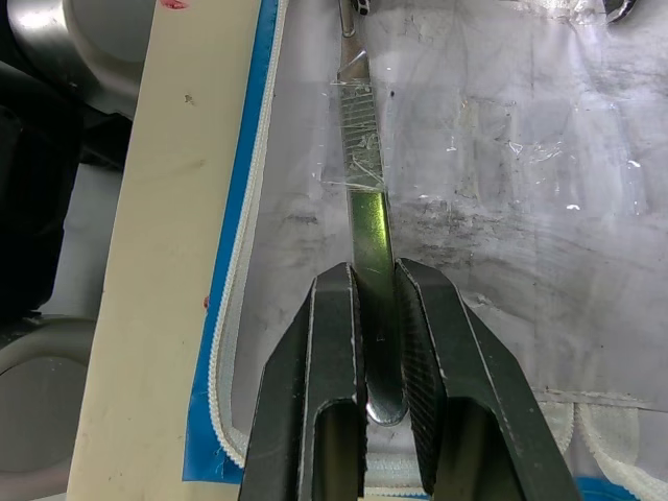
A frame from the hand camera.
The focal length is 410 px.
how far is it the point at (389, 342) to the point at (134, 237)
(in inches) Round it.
3

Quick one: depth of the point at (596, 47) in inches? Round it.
5

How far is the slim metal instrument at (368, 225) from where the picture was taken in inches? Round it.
4

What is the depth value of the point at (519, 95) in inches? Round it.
5

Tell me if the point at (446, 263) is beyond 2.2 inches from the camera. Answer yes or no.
yes

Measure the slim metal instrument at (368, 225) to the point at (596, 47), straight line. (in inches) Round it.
4

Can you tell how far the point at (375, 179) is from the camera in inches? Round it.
4

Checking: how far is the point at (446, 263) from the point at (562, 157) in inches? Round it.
2

